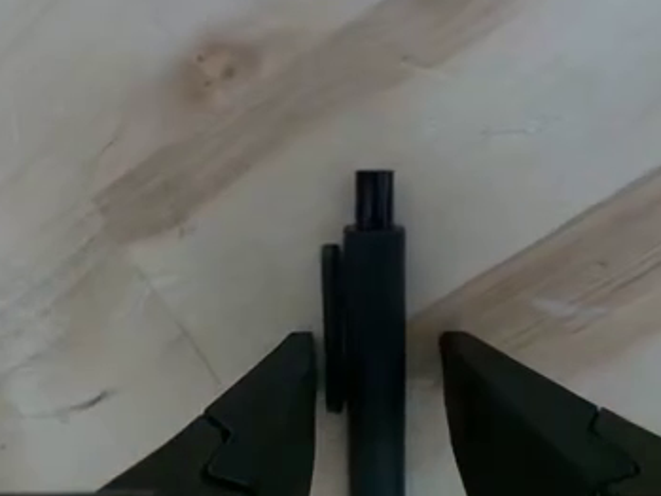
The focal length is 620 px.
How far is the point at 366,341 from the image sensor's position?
88 mm

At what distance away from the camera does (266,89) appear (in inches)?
3.41

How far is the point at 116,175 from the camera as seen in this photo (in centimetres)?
8.9

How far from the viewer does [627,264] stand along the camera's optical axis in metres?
0.092

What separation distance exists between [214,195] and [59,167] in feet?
0.076

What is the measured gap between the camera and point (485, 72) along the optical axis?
0.284ft

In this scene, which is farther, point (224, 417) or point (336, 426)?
point (336, 426)

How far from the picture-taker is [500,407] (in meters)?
0.078

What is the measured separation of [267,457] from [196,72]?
5.3 centimetres

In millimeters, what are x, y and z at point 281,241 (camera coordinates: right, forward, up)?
(-7, 91, 1)

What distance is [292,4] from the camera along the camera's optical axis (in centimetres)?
8.4

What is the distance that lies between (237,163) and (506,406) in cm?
4.9

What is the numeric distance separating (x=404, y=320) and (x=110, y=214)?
0.046 metres

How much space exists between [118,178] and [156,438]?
1.63 inches

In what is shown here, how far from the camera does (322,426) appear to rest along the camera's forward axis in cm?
9.5

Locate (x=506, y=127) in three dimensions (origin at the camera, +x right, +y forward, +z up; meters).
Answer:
(0.025, 0.088, 0.017)

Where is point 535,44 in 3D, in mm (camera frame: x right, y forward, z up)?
(28, 86, 28)

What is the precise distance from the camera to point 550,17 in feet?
0.279

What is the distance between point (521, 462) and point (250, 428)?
33 millimetres
